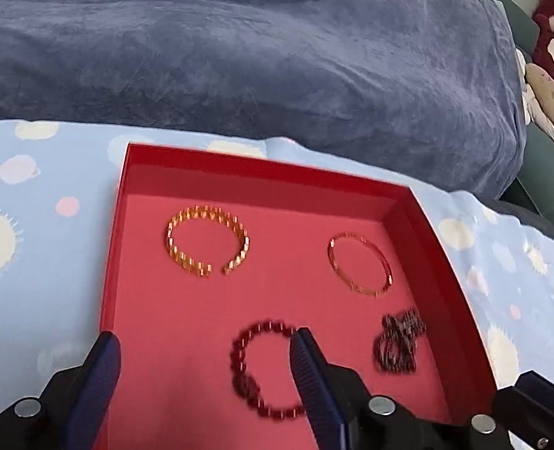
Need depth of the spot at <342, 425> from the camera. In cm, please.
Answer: That's 7.4 cm.
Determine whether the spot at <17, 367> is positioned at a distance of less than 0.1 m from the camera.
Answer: No.
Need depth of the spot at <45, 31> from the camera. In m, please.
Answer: 0.544 m.
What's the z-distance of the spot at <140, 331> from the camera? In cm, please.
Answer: Somewhere near 19.5 cm.
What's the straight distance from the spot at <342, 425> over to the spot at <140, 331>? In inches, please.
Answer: The distance is about 6.1 in.
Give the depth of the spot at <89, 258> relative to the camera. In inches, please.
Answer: Its depth is about 8.5 in.
